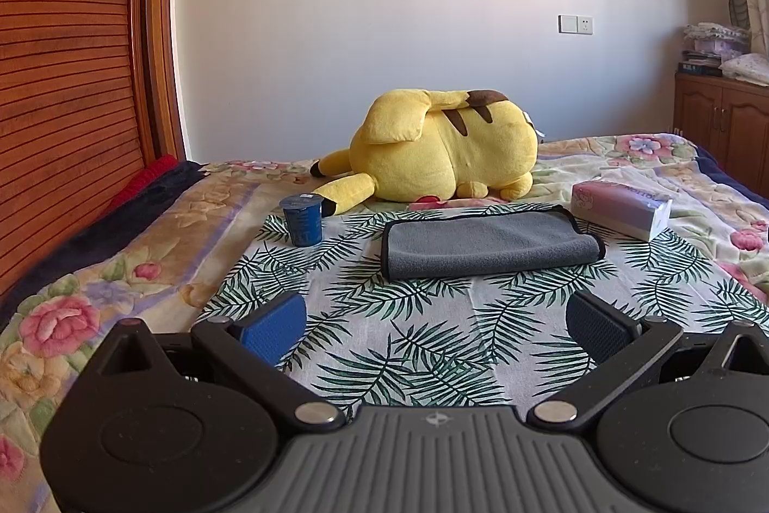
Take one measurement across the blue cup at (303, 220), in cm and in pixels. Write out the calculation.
True size ≈ 5.2 cm
Endpoints: (285, 220), (321, 220)
Size in the image = 321 - 285 = 36 px
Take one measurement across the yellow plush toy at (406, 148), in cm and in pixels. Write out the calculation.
True size ≈ 46.3 cm
Endpoints: (327, 155), (537, 137)
Size in the image = √((537 - 327)² + (155 - 137)²) = 211 px
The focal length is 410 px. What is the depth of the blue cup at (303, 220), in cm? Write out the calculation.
Distance = focal length × true size / size in the image = 410 × 5.2 / 36 = 59.2 cm
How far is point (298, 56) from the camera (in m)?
1.621
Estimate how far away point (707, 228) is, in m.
0.616
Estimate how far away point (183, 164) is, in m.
0.856
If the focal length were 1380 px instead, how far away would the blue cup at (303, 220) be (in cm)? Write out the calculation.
Distance = focal length × true size / size in the image = 1380 × 5.2 / 36 = 199.3 cm
